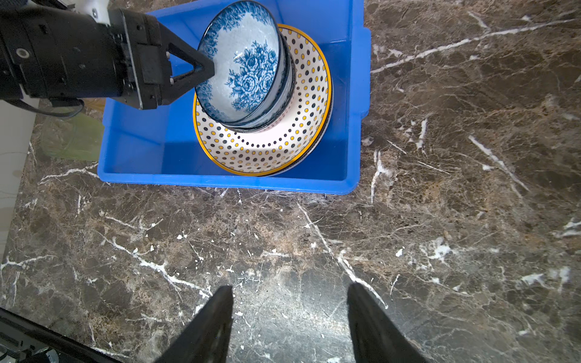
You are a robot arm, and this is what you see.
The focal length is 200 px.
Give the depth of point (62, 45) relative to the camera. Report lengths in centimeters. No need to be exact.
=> 14
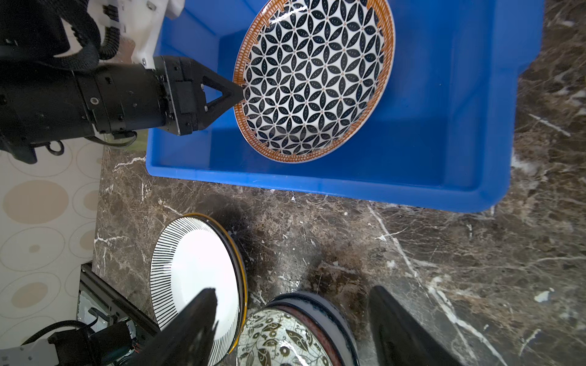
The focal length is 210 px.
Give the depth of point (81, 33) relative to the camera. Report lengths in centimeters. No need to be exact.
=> 14
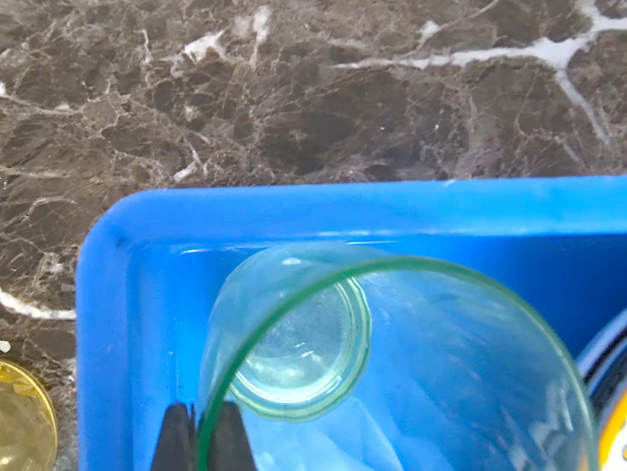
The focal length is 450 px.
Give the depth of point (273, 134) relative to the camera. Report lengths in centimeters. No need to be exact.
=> 20
